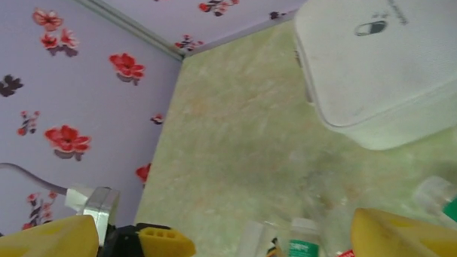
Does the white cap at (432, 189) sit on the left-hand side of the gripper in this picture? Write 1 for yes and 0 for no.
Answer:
0
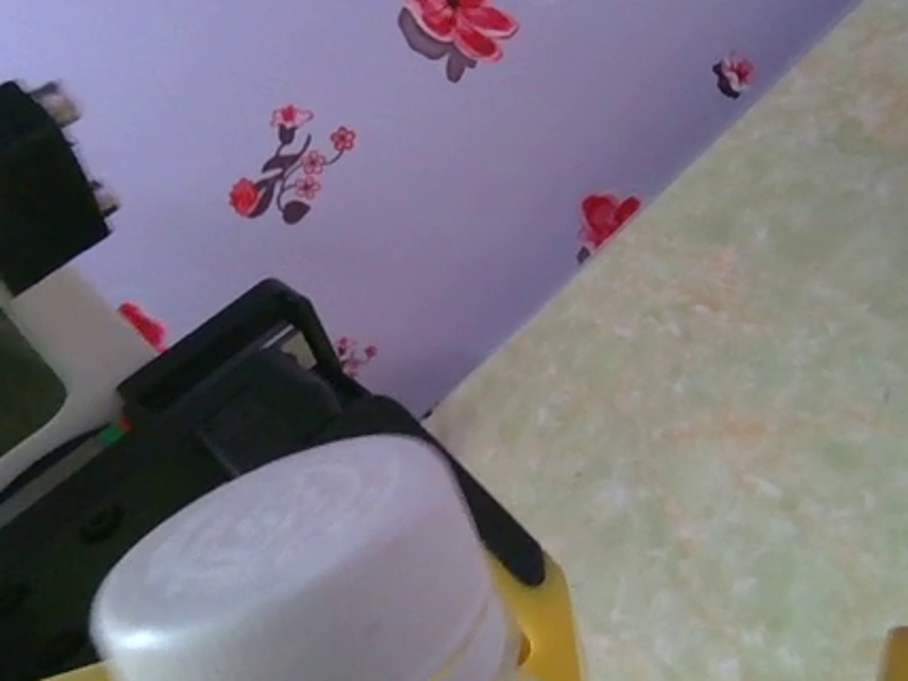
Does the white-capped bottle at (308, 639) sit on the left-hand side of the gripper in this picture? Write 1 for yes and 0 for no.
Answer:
1
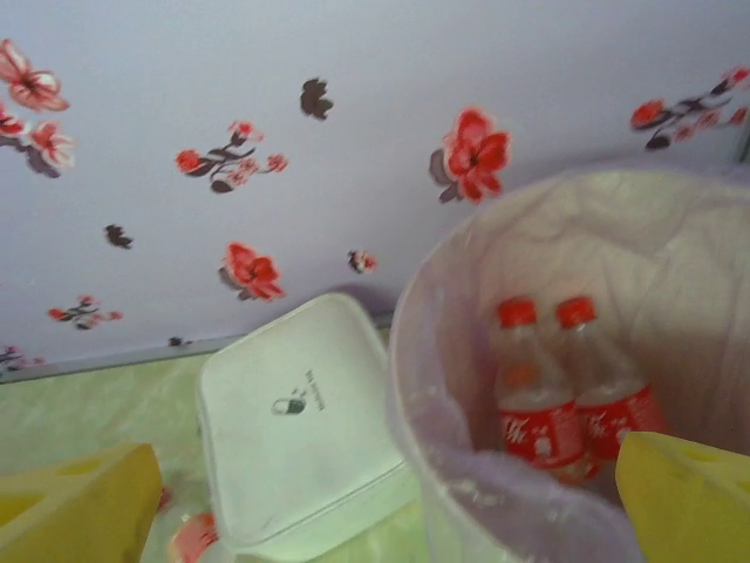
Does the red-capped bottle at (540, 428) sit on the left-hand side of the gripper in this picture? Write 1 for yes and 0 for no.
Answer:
0
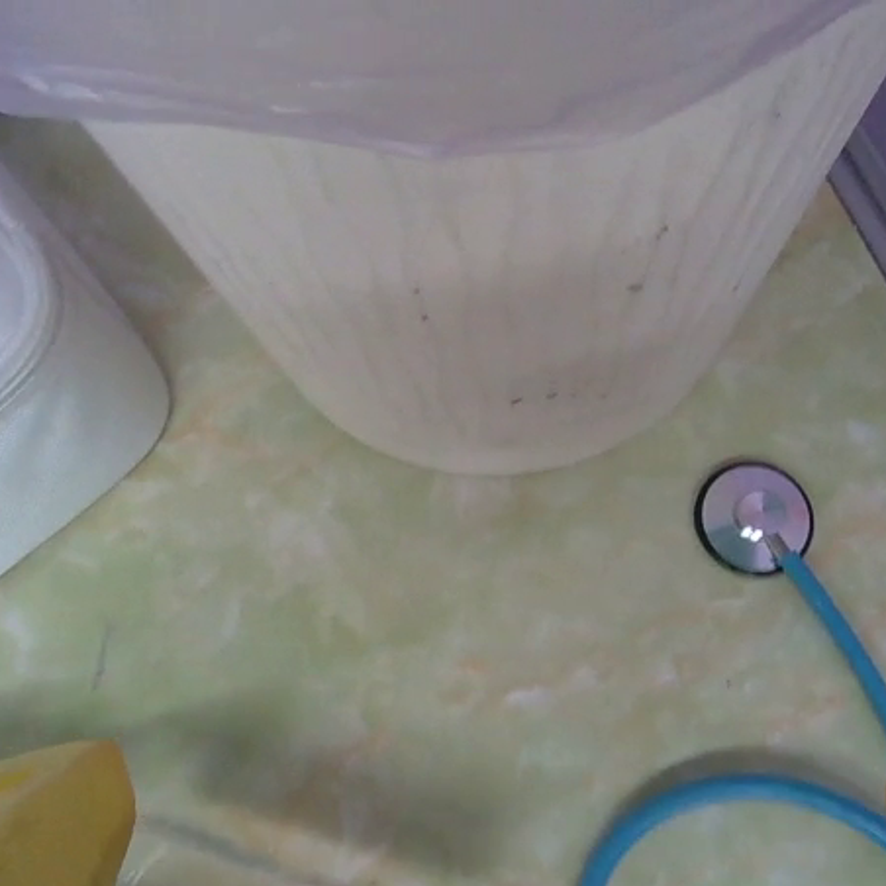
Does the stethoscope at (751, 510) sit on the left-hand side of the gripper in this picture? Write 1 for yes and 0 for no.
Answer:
0
